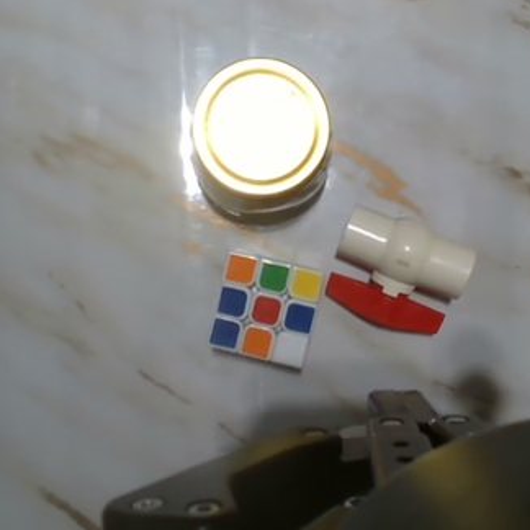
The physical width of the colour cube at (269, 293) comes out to 52 millimeters.
